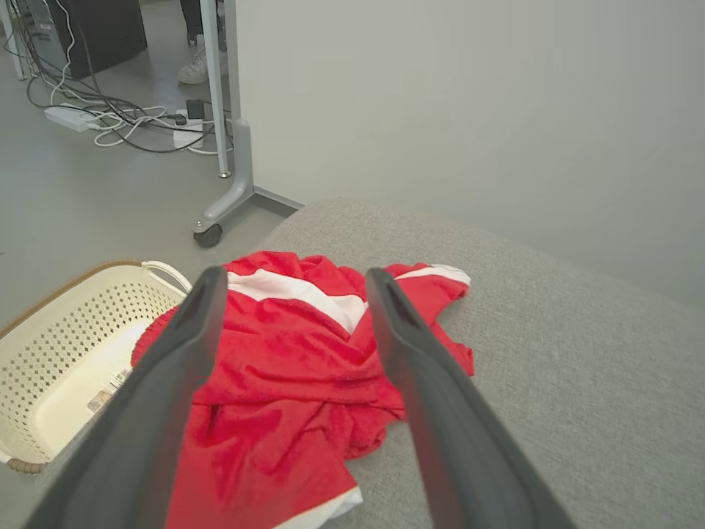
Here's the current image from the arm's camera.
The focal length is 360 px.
How far does the point at column 101, row 76 lie from the point of view of this shot? Tell me briefly.
In camera coordinates, the point at column 101, row 76 has a depth of 141.6 centimeters.
Give a pixel on the garment, and its distance along the optical axis in cm.
column 294, row 366, 20.1 centimeters
